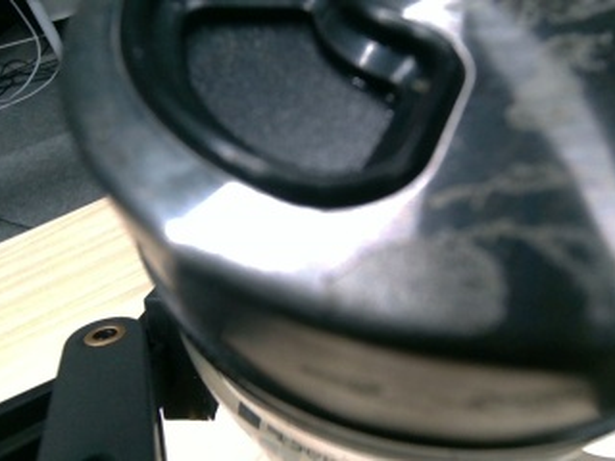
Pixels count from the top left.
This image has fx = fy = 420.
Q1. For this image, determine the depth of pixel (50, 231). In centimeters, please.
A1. Roughly 36.8 cm from the viewpoint.

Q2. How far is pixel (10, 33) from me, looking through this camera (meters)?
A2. Close to 1.820 m.

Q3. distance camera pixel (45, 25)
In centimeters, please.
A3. Pixel (45, 25) sits about 154.1 cm away.

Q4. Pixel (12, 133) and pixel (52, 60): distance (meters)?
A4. That's roughly 0.414 m.

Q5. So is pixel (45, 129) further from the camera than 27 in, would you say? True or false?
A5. True

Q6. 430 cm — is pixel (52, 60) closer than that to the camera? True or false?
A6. True

